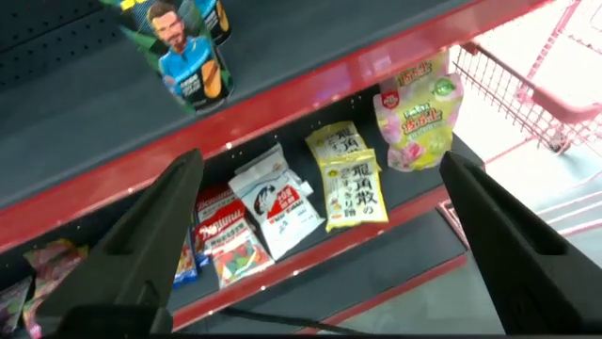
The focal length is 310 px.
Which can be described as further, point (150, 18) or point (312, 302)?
point (312, 302)

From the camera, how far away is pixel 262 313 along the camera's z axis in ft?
3.300

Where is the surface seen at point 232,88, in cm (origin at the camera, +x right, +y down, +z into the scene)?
(-7.4, -9.6, 33.7)

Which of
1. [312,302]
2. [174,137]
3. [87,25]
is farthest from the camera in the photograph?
[312,302]

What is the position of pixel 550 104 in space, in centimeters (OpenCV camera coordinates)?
(40.1, -11.7, 49.5)

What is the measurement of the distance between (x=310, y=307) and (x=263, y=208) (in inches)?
18.10

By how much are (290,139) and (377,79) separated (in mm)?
482

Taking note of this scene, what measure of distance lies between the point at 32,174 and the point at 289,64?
31.7cm

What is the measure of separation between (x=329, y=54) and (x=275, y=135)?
478 millimetres

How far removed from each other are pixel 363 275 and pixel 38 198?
87.6cm

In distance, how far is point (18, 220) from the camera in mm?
331

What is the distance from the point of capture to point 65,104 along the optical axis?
43.4cm

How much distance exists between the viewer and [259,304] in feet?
3.354

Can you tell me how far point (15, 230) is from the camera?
1.096 feet

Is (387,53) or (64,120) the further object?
(64,120)

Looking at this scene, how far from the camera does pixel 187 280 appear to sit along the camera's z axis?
26.57 inches

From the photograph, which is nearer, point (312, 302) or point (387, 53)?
point (387, 53)

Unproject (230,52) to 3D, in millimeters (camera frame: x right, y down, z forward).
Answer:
(-87, -156, 387)

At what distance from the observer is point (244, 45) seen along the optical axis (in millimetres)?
389

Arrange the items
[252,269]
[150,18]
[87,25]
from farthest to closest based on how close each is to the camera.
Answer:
1. [252,269]
2. [87,25]
3. [150,18]

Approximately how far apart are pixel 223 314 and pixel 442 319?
715mm

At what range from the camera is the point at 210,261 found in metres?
0.698

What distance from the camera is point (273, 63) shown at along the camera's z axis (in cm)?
34.8
